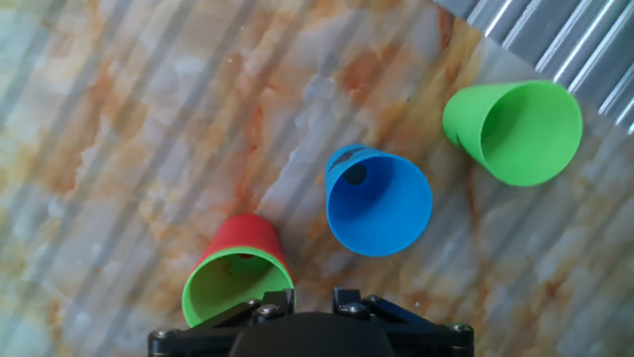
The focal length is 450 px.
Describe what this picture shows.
A black gripper reaches in from the bottom edge over a marbled surface with a blue cup in the middle, a green cup at the right, and a green cup nested with a red one at the lower left.
Straight-line distance, point (326, 246) to the blue cup at (379, 202)?
Straight line: 68 mm.
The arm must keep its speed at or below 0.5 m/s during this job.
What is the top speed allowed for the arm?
0.5 m/s
Say the depth of point (303, 143).
Its depth is about 386 mm.
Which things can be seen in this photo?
There are green, blue and red cups, a marble-patterned surface, a ridged metallic-looking surface in the corner, and a black gripper.
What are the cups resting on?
The cups are resting on a marble-patterned surface in brown, orange and white tones.
What depth would a depth sensor at the camera report for the blue cup at (379, 202)?
The camera is 385 mm from the blue cup at (379, 202).
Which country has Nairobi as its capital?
Kenya
